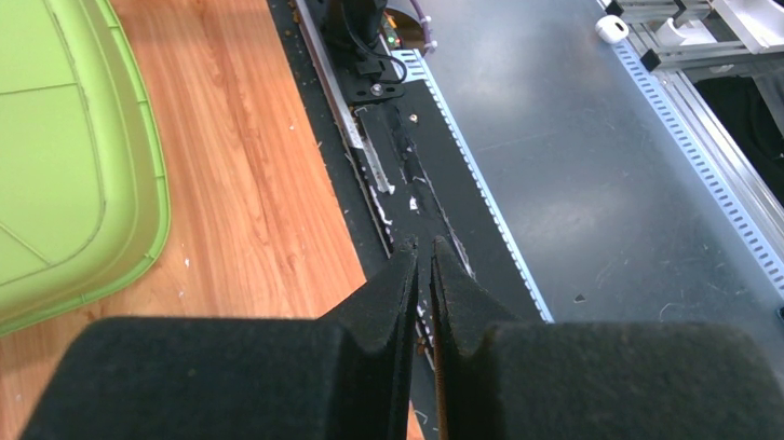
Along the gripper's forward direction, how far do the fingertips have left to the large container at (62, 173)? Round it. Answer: 7 centimeters along the approach axis.
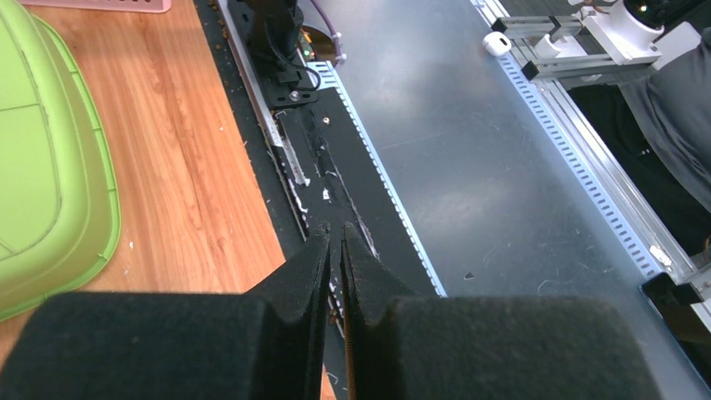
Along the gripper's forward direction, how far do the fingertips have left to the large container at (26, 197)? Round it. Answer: 6 centimeters along the approach axis.
